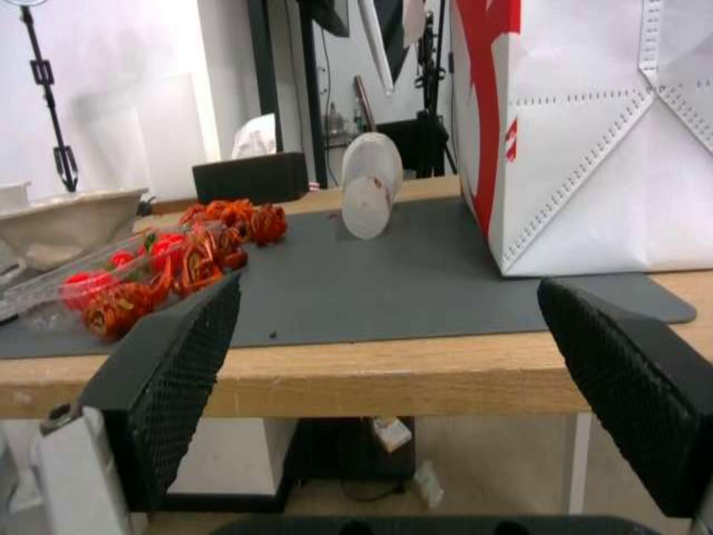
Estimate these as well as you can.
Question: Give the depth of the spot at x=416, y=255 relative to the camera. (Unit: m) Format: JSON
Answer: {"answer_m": 0.354}

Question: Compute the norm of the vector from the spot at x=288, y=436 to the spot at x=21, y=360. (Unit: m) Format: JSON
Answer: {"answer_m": 1.027}

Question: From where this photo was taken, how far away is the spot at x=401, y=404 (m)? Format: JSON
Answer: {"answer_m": 0.198}

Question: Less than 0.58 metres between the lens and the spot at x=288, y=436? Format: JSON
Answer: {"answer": false}

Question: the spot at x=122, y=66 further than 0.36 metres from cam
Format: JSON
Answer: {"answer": true}

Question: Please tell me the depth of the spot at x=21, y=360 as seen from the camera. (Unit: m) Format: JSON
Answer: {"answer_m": 0.274}

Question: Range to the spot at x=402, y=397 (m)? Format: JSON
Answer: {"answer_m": 0.197}

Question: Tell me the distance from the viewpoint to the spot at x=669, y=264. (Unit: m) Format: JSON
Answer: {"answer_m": 0.244}

